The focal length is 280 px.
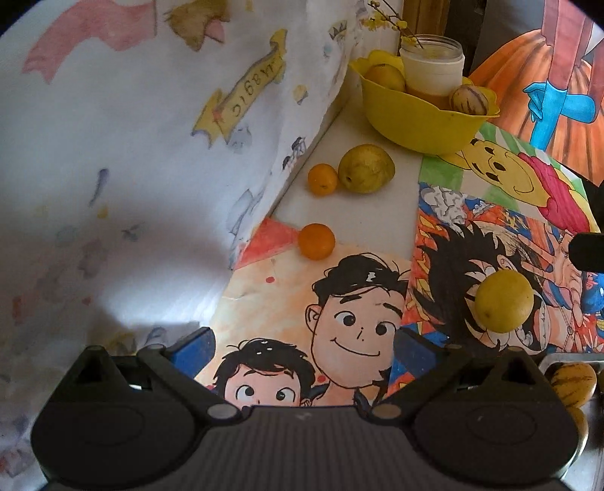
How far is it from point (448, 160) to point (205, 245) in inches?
14.32

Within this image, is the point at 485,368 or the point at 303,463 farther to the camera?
the point at 485,368

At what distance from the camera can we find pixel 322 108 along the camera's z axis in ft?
0.77

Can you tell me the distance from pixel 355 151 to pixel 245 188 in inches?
6.84

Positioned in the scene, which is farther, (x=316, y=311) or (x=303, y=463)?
(x=316, y=311)

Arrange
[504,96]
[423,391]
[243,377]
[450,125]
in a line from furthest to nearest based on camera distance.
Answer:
[504,96]
[450,125]
[243,377]
[423,391]

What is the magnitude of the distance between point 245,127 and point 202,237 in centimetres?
5.0

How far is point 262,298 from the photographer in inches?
9.14

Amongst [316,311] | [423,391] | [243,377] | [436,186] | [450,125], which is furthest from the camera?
[436,186]

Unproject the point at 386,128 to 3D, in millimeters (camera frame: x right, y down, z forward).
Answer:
(106, -174, 322)

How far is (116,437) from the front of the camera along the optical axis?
42 mm

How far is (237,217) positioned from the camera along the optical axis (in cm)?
13.7

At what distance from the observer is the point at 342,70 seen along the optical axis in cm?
25.9

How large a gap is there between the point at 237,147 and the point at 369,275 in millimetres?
174

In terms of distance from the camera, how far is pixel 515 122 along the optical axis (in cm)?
52.7

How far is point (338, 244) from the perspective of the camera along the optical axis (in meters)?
0.26

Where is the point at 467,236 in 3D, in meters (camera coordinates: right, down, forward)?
(0.179, -0.029, 0.271)

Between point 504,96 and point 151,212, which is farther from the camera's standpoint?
point 504,96

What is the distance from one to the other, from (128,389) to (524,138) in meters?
0.91

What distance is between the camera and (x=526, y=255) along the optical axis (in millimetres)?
257

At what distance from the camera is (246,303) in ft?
0.74

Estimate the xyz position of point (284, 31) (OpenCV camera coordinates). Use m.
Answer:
(-0.010, -0.109, 0.098)

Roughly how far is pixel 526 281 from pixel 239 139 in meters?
0.24
